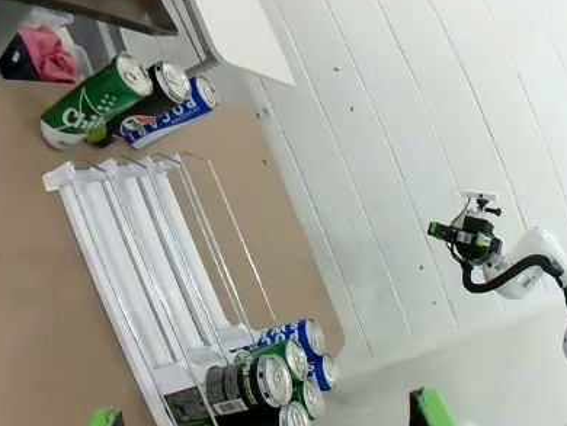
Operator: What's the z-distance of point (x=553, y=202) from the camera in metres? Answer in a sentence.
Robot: It's about 1.91 m away.
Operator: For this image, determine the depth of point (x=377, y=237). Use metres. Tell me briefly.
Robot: 2.10 m from the camera.
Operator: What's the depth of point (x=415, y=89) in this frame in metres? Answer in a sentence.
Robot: That's 2.00 m.
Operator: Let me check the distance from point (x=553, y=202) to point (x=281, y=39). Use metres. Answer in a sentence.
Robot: My estimate is 1.29 m.
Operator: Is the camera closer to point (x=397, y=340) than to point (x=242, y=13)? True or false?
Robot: False.
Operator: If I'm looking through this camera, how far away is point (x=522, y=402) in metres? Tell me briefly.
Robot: 1.96 m, roughly.
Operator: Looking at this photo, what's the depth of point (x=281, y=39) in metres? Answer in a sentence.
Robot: The depth is 2.12 m.
